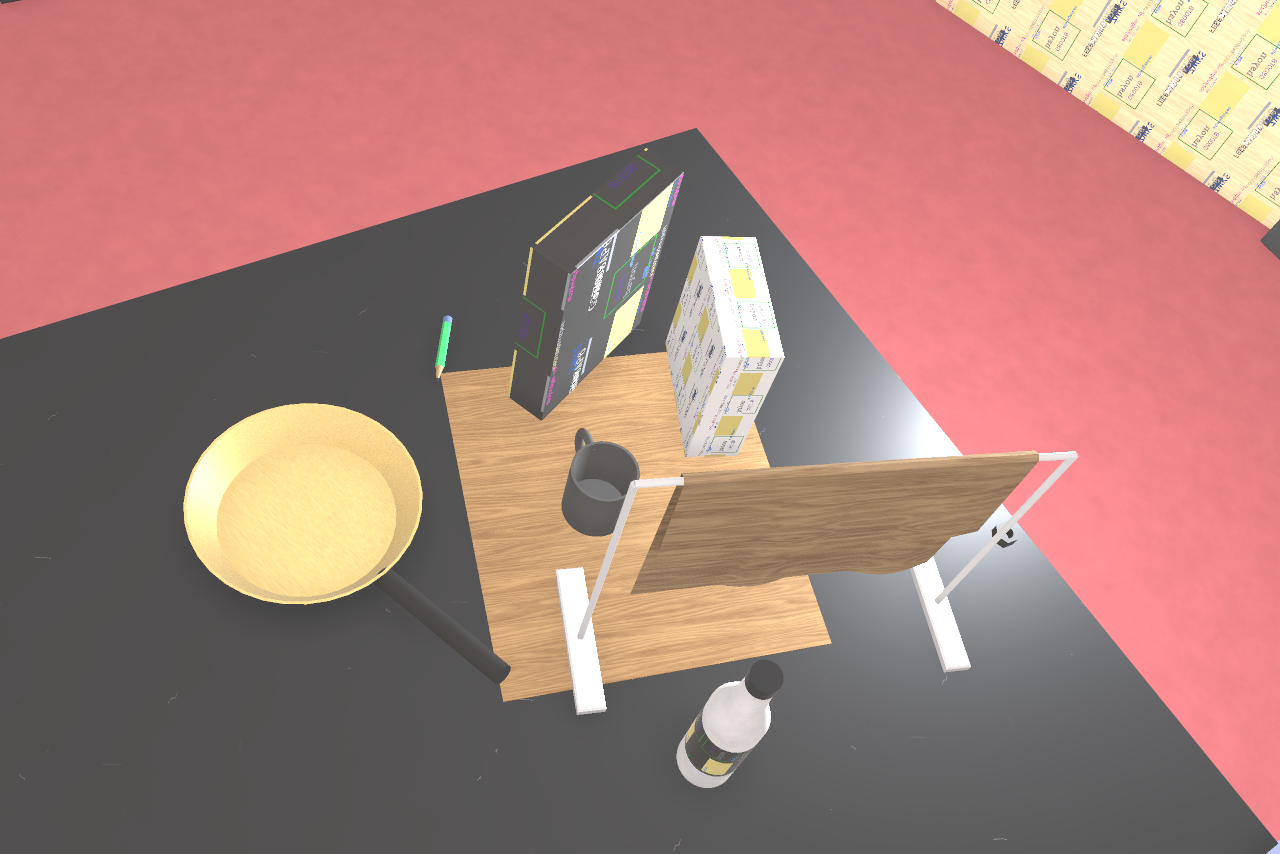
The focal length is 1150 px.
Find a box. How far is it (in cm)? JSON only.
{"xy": [722, 346], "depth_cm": 121.9}
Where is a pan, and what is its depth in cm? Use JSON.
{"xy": [315, 514], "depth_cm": 124.2}
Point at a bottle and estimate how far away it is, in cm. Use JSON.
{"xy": [729, 726], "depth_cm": 103.8}
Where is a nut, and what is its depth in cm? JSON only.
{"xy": [1010, 535], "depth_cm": 139.1}
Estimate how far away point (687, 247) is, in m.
1.560
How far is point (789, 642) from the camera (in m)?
1.265
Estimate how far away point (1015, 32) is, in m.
3.380
